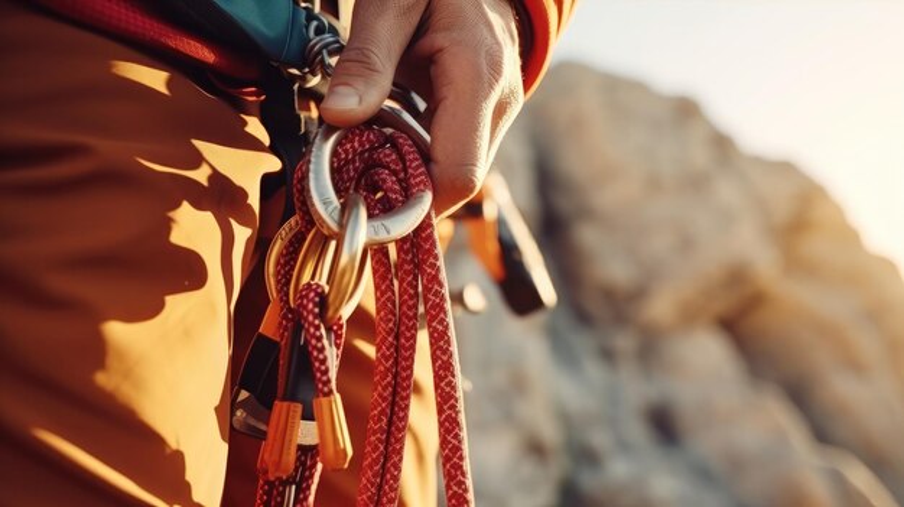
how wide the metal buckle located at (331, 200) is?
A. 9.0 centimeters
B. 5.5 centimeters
B
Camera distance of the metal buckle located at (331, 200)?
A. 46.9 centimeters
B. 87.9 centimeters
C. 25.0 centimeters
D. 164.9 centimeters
A
